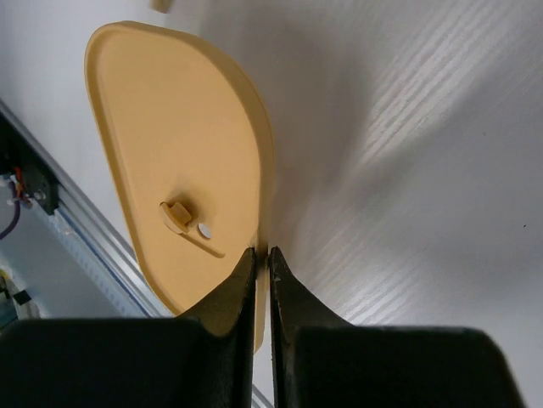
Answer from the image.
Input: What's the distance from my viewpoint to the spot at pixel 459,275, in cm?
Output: 14.5
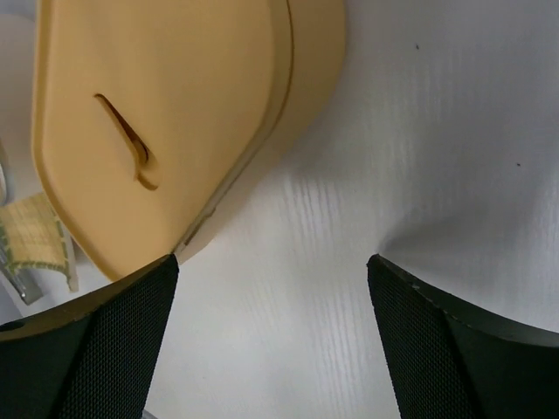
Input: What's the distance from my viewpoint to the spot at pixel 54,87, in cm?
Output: 15.3
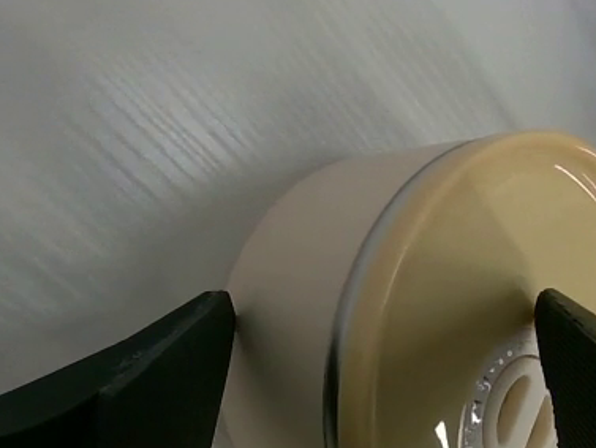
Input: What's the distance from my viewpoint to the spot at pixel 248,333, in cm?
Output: 14.7
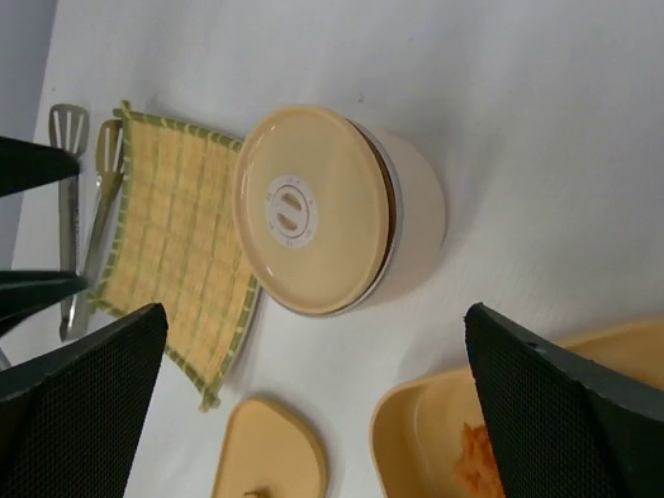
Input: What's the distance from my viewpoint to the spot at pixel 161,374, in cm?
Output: 48.3
